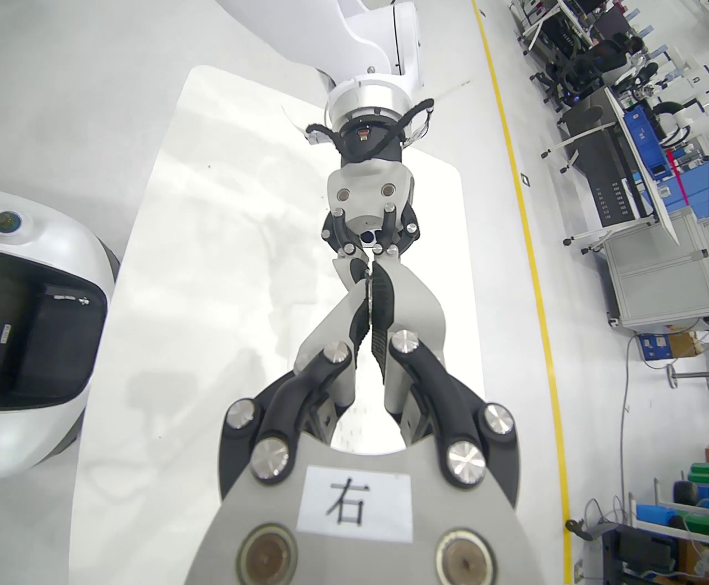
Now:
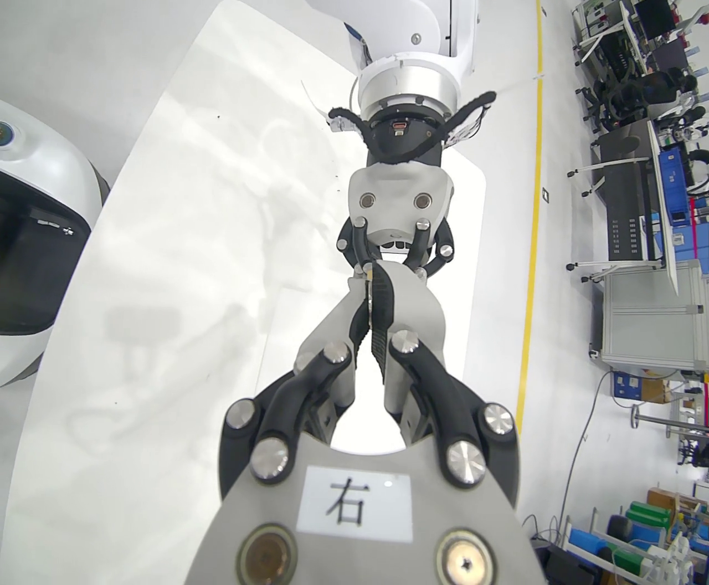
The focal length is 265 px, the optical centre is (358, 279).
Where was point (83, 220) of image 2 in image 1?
[97, 287]
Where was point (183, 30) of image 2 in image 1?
[158, 101]
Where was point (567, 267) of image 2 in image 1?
[564, 242]
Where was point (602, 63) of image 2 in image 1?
[549, 46]
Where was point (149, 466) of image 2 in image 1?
[201, 494]
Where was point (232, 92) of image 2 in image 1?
[219, 143]
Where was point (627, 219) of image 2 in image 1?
[610, 184]
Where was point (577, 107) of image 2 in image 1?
[535, 92]
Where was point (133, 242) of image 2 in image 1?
[155, 287]
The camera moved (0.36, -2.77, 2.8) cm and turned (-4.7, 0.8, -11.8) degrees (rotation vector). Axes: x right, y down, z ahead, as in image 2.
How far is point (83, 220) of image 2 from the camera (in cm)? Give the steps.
Same point in image 1: (97, 287)
Lens distortion: too large to triangulate
Depth by eye ≈ 57.5 cm
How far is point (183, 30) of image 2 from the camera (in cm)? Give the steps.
Same point in image 1: (158, 101)
Lens distortion: too large to triangulate
Depth by eye ≈ 97.4 cm
